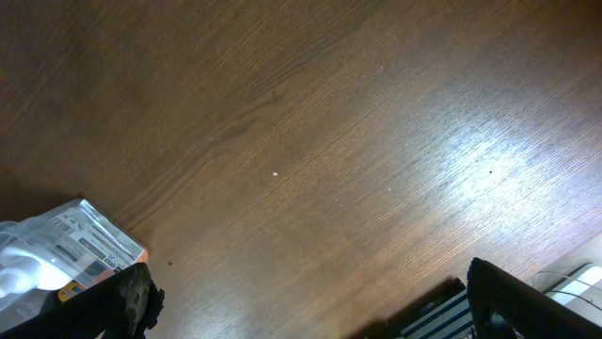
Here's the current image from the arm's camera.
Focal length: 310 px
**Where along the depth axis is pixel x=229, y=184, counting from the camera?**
0.357m

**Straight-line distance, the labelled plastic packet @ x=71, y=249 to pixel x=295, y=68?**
0.288m

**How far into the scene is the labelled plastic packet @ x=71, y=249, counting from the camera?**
0.297m

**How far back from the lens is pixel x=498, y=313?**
0.078m

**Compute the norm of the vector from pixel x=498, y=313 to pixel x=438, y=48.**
0.301m

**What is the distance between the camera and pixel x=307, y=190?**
0.360m

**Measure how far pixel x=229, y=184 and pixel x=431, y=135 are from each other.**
0.237m

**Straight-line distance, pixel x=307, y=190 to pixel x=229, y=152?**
0.100m

